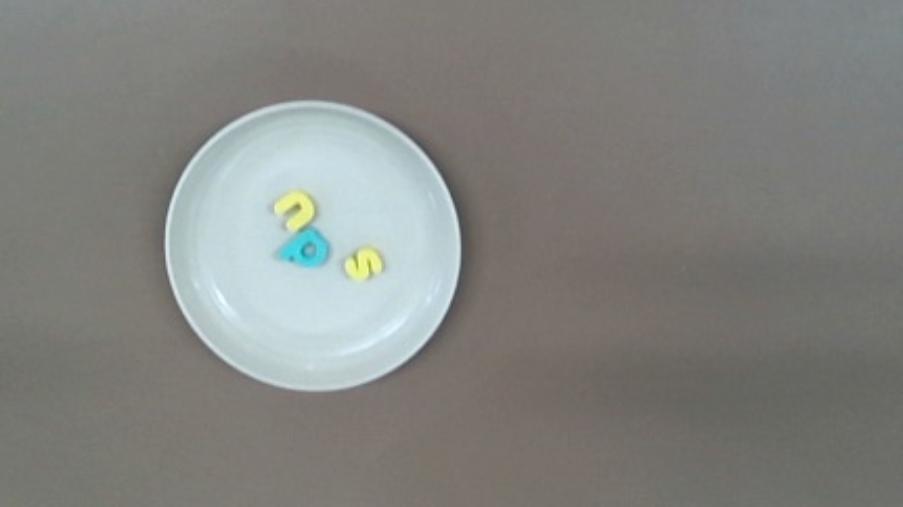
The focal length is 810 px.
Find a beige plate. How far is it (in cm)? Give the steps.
Position in the image: (233, 309)
Endpoints: (164, 246), (461, 246)
Size in pixels = 461 - 164 = 297 px
True size ≈ 19.9 cm
Depth = focal length * true size / size in pixels = 810 * 19.9 / 297 = 54.3 cm
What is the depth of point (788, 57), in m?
0.53
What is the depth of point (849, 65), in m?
0.53
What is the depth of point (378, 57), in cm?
53.8
